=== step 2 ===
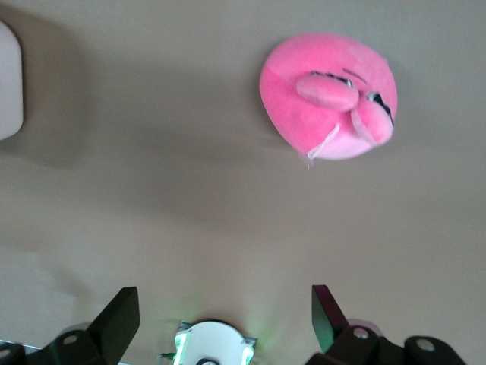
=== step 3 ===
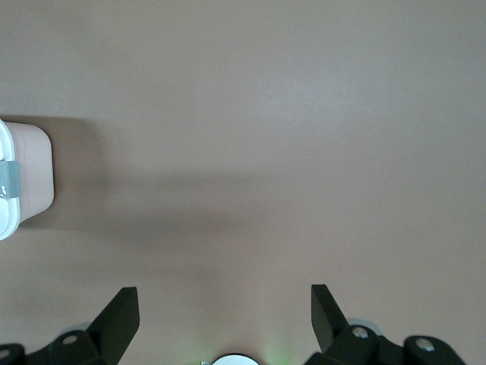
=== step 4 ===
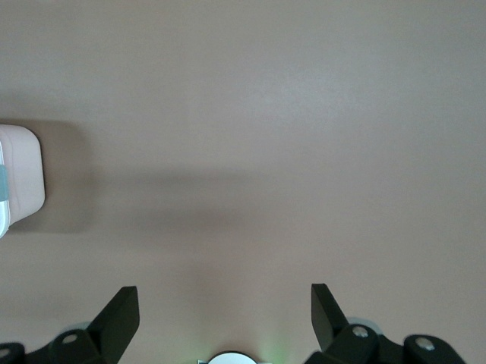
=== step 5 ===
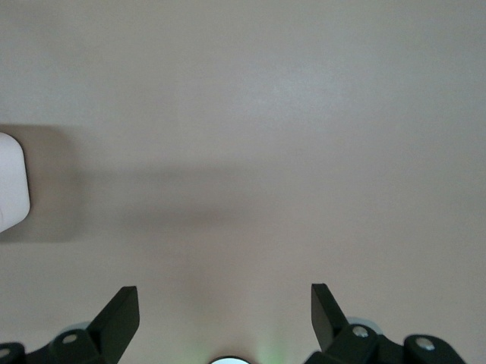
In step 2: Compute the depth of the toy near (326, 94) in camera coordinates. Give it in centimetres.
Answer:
28.9 centimetres.
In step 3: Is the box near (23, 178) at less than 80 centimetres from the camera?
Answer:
Yes.
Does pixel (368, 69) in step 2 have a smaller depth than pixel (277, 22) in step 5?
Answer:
Yes.
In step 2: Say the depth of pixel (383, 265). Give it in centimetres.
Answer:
57.9 centimetres.
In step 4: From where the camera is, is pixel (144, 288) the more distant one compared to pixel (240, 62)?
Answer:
Yes.
